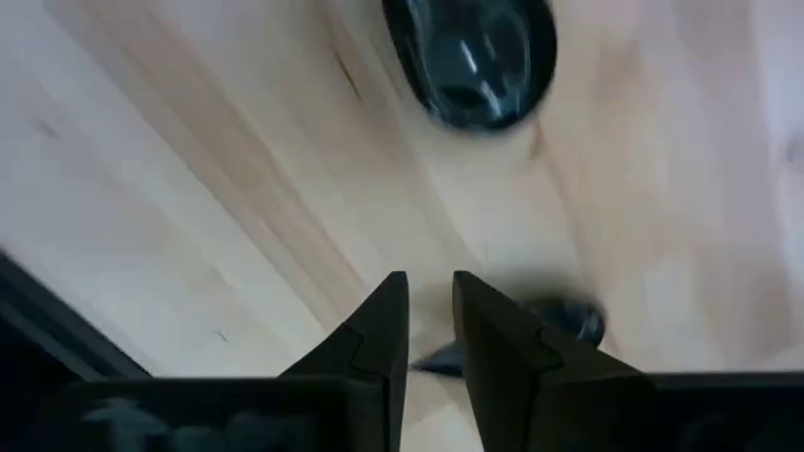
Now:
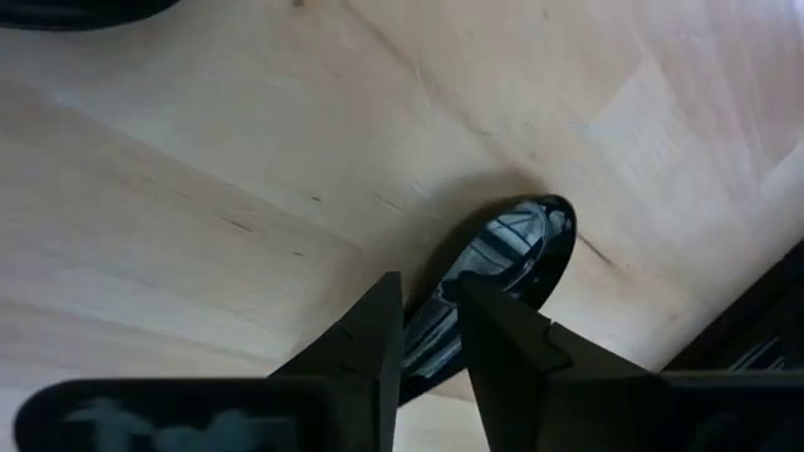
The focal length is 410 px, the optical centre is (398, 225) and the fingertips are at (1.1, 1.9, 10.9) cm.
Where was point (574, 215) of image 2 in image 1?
[605, 322]
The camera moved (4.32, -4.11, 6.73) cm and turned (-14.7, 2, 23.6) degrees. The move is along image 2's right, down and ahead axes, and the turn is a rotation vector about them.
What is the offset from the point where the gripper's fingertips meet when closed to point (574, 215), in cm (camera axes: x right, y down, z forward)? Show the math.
Match in image 1: (605, 322)
Lens distortion: small
With the camera's turn undone = (605, 322) rotated by (14.7, -2, -23.6) degrees = (587, 131)
Shift in y = 131 - 215 = -84 px
Pixels from centre = 131 - 225 = -94 px
Depth = (focal length * move down - pixels from centre * move ahead) / shift = (410 * (-4.11) - (-94) * 6.73) / (-84) = (-1685.1 - (-632.62)) / (-84) = -1052.48 / (-84) = 12.5 cm
Right of the camera = (x - centre x) * depth / focal length = (574 - 398) * 12.5 / 410 = 5.4 cm
Down from the camera = (y - centre y) * depth / focal length = (215 - 225) * 12.5 / 410 = -0.3 cm
From the fingertips = (right, down, depth) - fingertips = (5.4, -0.3, 12.5) - (1.1, 1.9, 10.9) = (4.3, -2.2, 1.6) cm
Is that point where the fingertips would close? no
